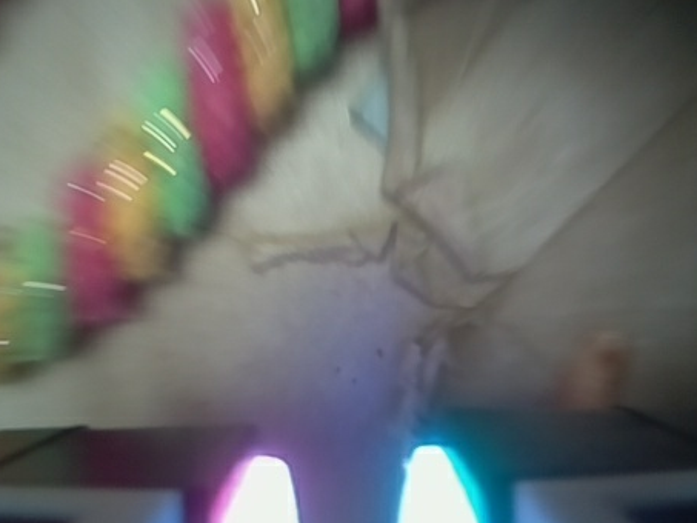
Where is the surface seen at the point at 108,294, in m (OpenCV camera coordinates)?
(-0.036, 0.005, 0.075)

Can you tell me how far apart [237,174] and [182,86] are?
0.018m

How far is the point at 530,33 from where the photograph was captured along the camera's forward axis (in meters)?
0.079

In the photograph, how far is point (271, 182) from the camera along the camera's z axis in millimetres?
84

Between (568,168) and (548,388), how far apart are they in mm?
36

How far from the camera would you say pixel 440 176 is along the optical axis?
3.26 inches

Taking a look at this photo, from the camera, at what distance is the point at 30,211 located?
0.083 m

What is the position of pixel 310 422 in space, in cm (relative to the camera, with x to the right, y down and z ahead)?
(-0.7, 2.8, 8.8)

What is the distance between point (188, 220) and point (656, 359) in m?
0.079

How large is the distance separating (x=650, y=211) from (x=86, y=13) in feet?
0.322

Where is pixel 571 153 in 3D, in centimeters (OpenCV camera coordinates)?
(3.6, -1.7, 8.2)

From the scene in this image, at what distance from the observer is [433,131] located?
0.270 ft

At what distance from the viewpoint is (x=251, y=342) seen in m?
0.087

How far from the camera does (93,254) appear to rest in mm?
73

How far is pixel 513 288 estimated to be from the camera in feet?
0.277

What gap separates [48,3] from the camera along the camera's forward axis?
0.081 metres

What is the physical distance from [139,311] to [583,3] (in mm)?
88
